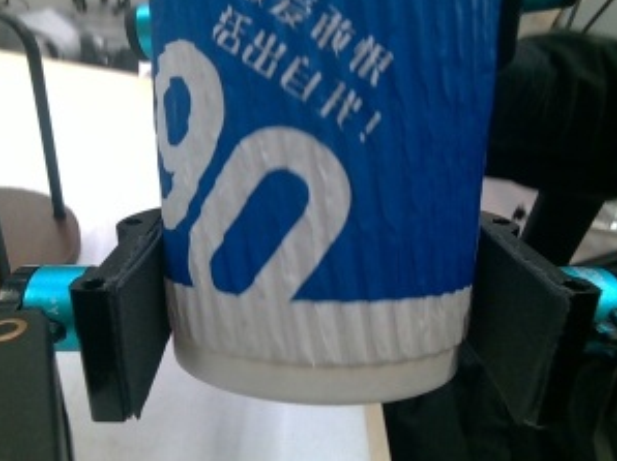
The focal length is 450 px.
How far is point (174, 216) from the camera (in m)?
0.083
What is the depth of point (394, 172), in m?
0.073
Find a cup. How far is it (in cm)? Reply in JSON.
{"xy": [319, 193], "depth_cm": 7.3}
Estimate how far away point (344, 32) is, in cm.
6.8
